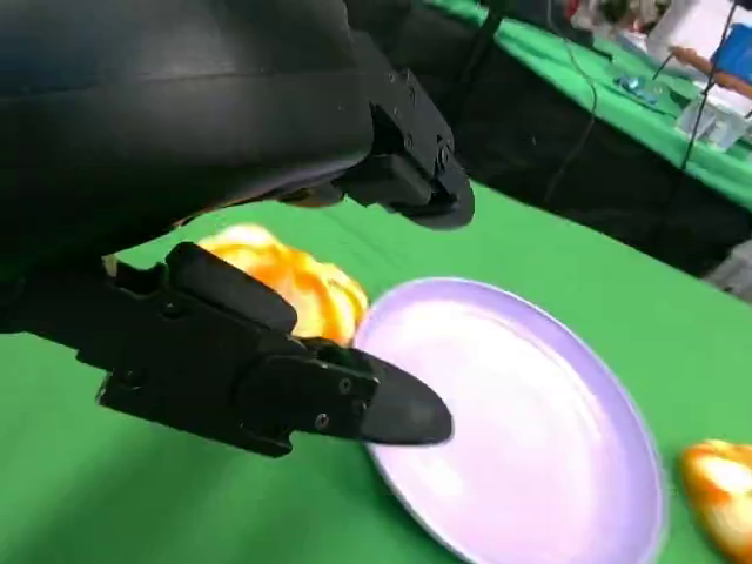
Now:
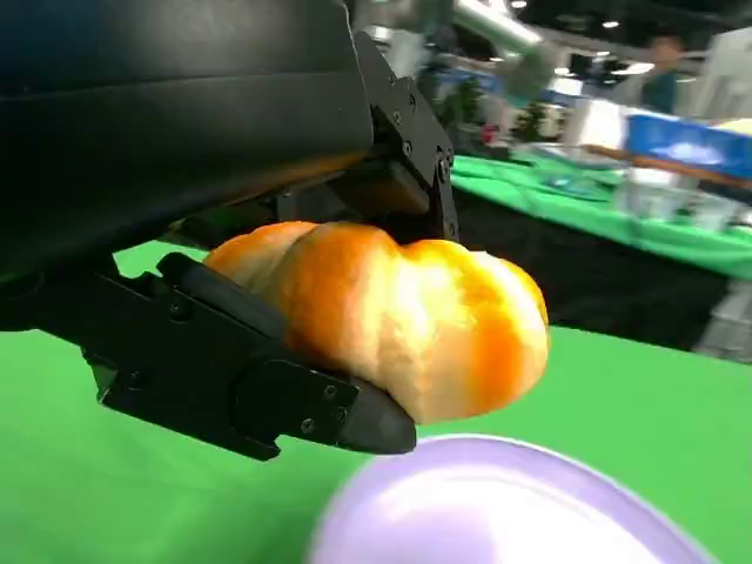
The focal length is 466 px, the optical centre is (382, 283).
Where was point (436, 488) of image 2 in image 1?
[450, 317]
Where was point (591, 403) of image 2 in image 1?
[588, 292]
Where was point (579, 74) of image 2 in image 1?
out of view
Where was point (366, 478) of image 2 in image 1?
[401, 296]
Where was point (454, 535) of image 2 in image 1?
[456, 350]
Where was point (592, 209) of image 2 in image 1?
[655, 121]
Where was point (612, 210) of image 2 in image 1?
[674, 127]
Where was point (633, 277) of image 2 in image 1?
[668, 199]
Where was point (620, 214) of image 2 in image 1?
[681, 133]
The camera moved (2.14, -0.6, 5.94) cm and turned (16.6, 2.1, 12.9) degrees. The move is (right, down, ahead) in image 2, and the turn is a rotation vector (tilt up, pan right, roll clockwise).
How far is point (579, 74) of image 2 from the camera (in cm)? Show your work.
In image 1: out of view, so can't triangulate
Depth: about 348.6 cm
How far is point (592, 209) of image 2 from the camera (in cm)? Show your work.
In image 1: (655, 121)
Lens distortion: small
Corrected for the turn = (655, 121) rotated by (-16.6, -2.1, -12.9) degrees = (590, 214)
Shift in y = 214 - 209 = 5 px, too small to triangulate
Depth: about 82.2 cm
